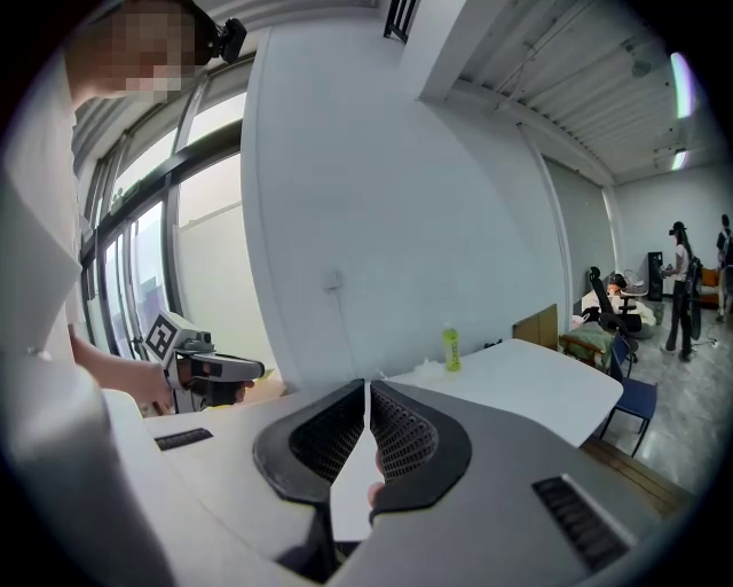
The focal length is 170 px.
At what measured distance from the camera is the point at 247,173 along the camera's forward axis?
2.224 ft

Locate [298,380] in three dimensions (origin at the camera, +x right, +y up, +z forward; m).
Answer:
(-0.351, -0.418, 0.774)

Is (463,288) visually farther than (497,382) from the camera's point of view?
Yes

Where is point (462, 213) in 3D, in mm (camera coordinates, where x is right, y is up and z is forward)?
(525, 462, 863)

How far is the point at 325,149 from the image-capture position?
0.732 meters

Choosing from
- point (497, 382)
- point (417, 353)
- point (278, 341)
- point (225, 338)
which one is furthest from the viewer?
point (225, 338)

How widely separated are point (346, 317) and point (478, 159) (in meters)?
1.297

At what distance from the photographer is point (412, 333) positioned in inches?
33.97

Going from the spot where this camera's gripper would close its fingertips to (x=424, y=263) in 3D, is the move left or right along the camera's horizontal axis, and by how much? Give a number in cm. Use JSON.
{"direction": "right", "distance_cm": 28.5}

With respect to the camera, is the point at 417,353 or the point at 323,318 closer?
the point at 323,318

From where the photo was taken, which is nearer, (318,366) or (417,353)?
(318,366)

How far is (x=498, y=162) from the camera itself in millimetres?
891

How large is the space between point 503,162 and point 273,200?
1.555m

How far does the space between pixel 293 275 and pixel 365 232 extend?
394mm

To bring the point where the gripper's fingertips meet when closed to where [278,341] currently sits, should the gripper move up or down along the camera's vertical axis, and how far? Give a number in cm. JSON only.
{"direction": "down", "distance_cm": 16.2}

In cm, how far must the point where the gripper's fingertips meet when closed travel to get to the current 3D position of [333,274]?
70.4

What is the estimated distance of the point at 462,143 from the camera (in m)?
0.839

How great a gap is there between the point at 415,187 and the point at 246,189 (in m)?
0.866

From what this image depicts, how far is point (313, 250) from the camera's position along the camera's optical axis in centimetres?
76.6

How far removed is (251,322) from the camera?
3.222 feet

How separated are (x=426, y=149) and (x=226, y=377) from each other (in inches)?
49.73

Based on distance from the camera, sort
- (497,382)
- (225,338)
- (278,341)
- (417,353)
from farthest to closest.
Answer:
(225,338)
(417,353)
(278,341)
(497,382)

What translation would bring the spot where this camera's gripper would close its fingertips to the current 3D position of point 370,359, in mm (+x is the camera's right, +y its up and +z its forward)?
(13, -268, 733)

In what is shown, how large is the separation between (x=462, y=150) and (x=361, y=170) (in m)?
0.703

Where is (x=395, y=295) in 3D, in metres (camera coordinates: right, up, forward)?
(0.128, 0.001, 0.835)

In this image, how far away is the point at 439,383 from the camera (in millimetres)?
606

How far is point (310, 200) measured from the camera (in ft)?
2.448
